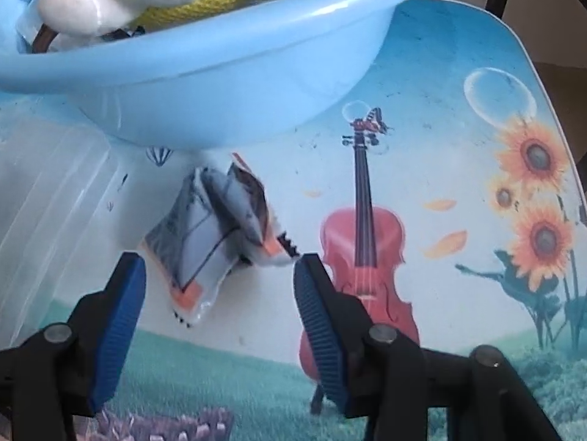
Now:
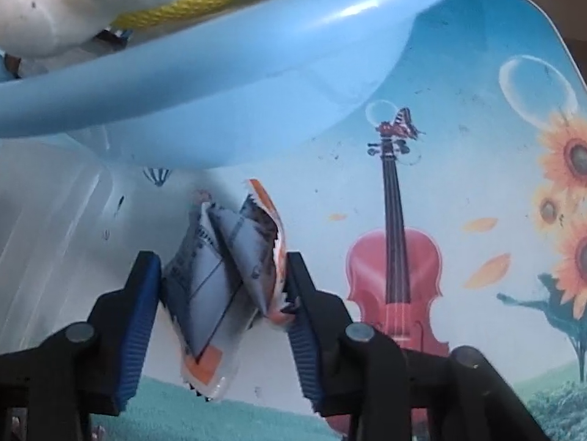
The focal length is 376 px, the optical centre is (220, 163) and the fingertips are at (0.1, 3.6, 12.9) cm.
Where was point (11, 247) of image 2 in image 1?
[25, 210]
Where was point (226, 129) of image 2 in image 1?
[221, 109]
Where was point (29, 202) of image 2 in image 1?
[41, 175]
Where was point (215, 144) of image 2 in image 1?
[213, 121]
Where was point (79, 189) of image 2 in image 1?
[88, 165]
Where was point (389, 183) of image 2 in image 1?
[360, 168]
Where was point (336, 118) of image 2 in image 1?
[314, 111]
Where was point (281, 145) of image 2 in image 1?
[268, 130]
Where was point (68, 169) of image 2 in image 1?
[78, 147]
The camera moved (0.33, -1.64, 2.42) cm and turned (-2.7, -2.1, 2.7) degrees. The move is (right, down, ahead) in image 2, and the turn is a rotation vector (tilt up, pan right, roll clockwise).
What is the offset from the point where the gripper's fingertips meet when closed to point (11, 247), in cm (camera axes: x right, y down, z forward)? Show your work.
In image 1: (25, 210)
Lens distortion: too large to triangulate
Estimated depth ≈ 13.0 cm
Right of the camera ≈ -8.3 cm
Down from the camera ≈ 3.3 cm
From the fingertips = (right, down, depth) - fingertips = (-8.3, 3.3, 13.0) - (0.1, 3.6, 12.9) = (-8.4, -0.3, 0.1) cm
Between the fingers? no
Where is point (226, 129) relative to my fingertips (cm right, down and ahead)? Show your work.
In image 1: (221, 109)
Lens distortion: small
Without the rotation = (221, 109) rotated by (2.7, 2.1, -2.7) degrees = (232, 90)
Parallax in y = 90 - 129 = -39 px
Pixels from centre = 90 - 163 = -73 px
Depth = (focal length * move down - pixels from centre * move ahead) / parallax = (376 * (-1.64) - (-73) * 2.42) / (-39) = (-616.64 - (-176.66)) / (-39) = -439.98 / (-39) = 11.3 cm
Right of the camera = (x - centre x) * depth / focal length = (226 - 220) * 11.3 / 376 = 0.2 cm
Down from the camera = (y - centre y) * depth / focal length = (129 - 163) * 11.3 / 376 = -1.0 cm
From the fingertips = (right, down, depth) - fingertips = (0.2, -1.0, 11.3) - (0.1, 3.6, 12.9) = (0.1, -4.6, -1.6) cm
Between the fingers? no
